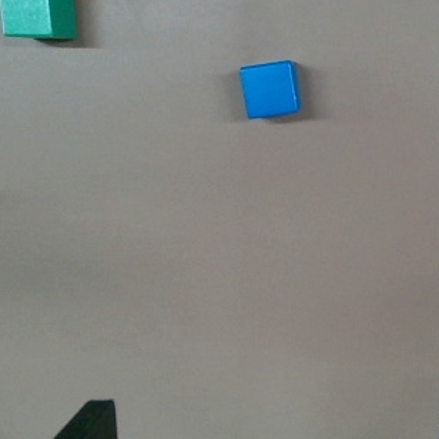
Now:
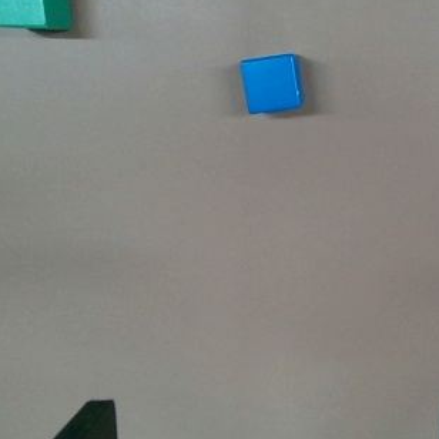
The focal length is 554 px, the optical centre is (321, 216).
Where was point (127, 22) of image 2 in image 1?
[130, 31]
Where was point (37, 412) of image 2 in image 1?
[40, 415]
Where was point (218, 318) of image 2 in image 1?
[218, 320]
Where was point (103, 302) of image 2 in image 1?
[105, 305]
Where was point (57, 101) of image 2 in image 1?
[62, 108]
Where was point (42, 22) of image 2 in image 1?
[48, 31]
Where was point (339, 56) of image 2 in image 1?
[335, 63]
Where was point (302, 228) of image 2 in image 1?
[300, 231]
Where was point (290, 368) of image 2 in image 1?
[289, 369]
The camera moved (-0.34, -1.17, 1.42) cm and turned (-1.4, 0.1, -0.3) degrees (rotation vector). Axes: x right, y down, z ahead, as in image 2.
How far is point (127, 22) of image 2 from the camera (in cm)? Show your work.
Same point in image 1: (130, 31)
Lens distortion: small
Without the rotation = (130, 31) rotated by (1.4, -0.1, 0.3) degrees = (128, 15)
Shift in y = 15 - 22 = -7 px, too small to triangulate
Estimated depth: about 54.5 cm
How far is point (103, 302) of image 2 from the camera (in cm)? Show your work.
Same point in image 1: (105, 305)
Lens distortion: small
Without the rotation = (105, 305) rotated by (1.4, -0.1, 0.3) degrees = (104, 290)
Shift in y = 290 - 302 = -12 px
Pixels from centre = 290 - 216 = 74 px
Depth = (focal length * move down - pixels from centre * move ahead) / shift = (554 * (-1.17) - 74 * 1.42) / (-12) = (-648.18 - 105.08) / (-12) = -753.26 / (-12) = 62.8 cm
